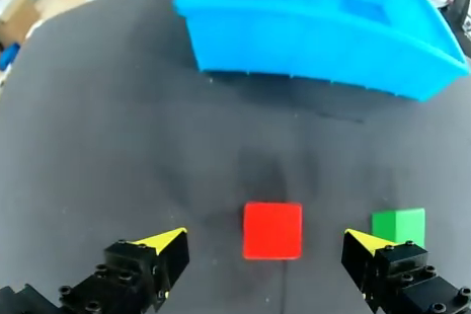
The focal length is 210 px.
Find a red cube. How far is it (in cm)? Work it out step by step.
Position in the image: (273, 231)
Edges: (242, 231), (302, 231)
Size in the image = 302 - 242 = 60 px
True size ~ 3.1 cm
Distance from the camera = focal length * true size / size in the image = 210 * 3.1 / 60 = 10.8 cm
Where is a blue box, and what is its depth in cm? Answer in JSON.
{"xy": [314, 12], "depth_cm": 9.6}
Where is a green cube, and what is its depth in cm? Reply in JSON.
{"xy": [398, 227], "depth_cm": 11.2}
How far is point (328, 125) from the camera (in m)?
0.16
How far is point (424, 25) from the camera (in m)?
0.14
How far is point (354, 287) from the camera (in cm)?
12.6
